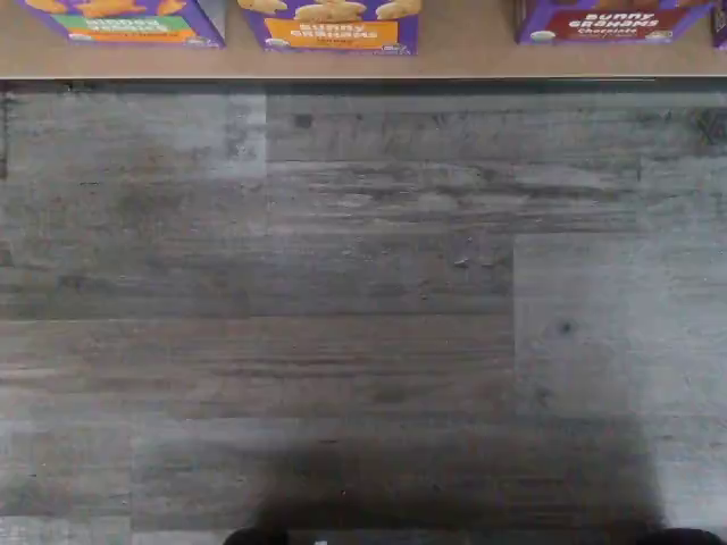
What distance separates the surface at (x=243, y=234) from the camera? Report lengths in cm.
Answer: 69.3
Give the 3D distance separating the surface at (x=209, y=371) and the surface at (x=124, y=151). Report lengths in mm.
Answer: 239
